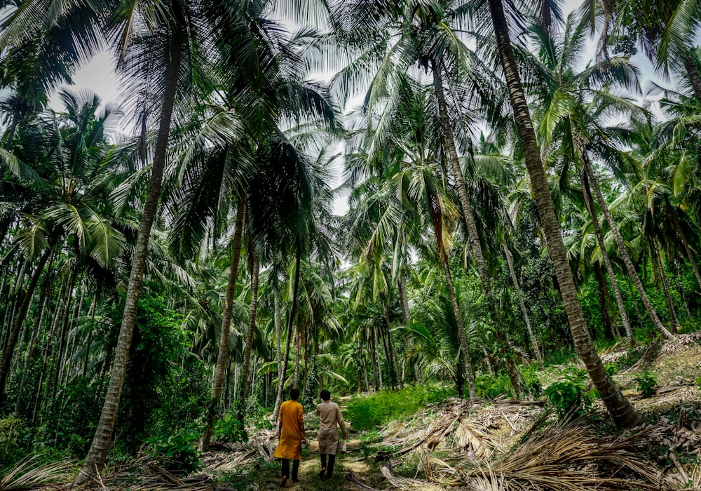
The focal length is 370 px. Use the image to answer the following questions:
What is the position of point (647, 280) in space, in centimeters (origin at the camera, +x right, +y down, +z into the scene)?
(2084, 244, 2631)

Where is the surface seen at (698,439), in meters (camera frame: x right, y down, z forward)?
(4.05, 2.25, 4.36)

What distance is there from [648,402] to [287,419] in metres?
6.01

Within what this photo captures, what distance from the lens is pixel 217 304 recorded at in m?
23.7

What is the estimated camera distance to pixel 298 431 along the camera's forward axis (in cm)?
586

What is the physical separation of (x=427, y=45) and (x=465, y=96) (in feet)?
6.63

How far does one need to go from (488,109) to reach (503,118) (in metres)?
0.58

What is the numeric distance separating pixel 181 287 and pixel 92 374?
467 centimetres

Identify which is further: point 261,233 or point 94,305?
point 94,305

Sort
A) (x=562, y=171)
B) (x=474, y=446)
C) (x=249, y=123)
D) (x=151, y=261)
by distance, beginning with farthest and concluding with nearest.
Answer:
(x=562, y=171) > (x=151, y=261) > (x=249, y=123) > (x=474, y=446)

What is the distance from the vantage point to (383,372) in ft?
138

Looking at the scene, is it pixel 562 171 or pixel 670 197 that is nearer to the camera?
pixel 562 171

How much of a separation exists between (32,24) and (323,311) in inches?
654

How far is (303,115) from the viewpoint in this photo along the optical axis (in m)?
10.3

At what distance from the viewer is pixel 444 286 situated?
18.6 meters

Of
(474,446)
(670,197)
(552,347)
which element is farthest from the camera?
(552,347)

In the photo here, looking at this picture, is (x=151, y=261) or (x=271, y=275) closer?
(x=151, y=261)

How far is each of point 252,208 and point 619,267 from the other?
24227 mm

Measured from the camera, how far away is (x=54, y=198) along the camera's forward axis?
36.0ft

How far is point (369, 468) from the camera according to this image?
686 centimetres

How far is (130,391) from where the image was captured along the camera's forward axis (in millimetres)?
9664

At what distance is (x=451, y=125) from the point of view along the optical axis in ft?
39.5

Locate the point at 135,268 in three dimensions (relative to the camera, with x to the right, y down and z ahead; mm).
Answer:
(-3665, 389, 6395)
